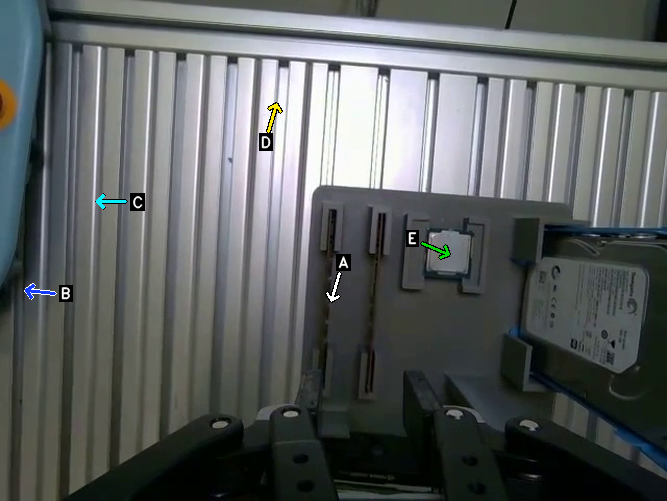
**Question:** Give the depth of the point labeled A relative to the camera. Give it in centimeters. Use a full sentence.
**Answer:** The scene depth at the point labeled A is 32.2 cm.

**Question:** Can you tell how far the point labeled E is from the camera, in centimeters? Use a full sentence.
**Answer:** The distance from the camera to the point labeled E is 30.9 cm.

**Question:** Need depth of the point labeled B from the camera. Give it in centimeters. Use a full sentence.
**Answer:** The distance between the camera and the point labeled B comes out to 32.0 cm.

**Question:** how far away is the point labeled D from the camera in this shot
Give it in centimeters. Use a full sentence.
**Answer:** The estimated depth of the point labeled D from the camera is 31.7 cm.

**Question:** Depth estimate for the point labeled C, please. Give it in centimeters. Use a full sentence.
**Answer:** The camera sees the point labeled C at a depth of 31.7 cm.

